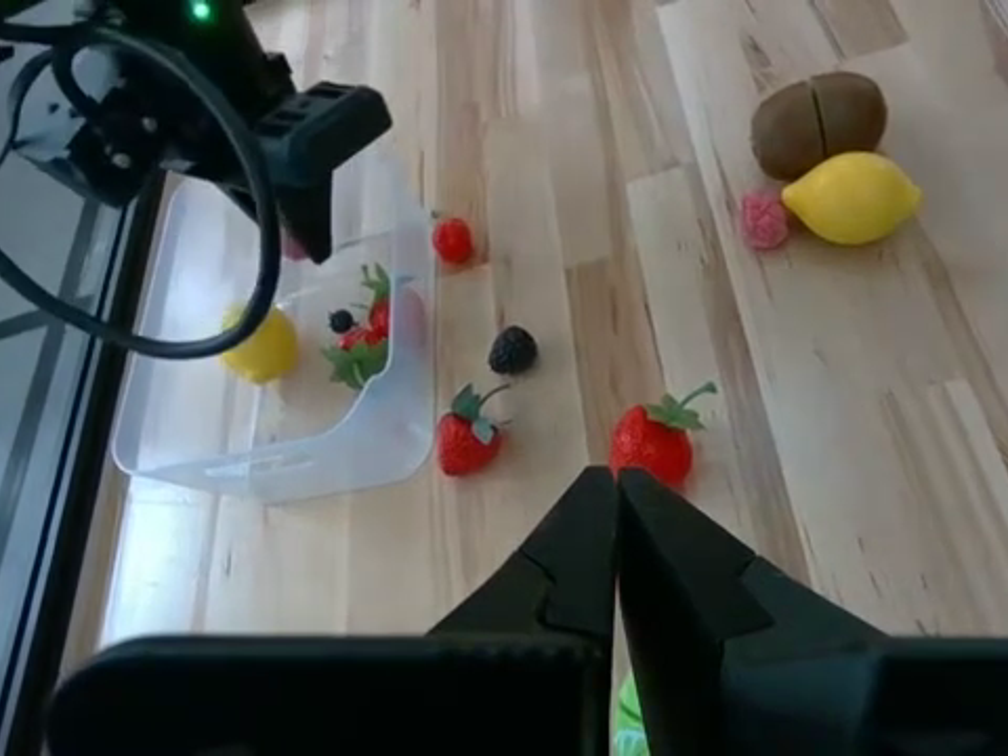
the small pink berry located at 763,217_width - 2.6 centimeters
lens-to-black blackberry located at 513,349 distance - 34.9 centimeters
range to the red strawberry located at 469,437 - 33.5 centimeters
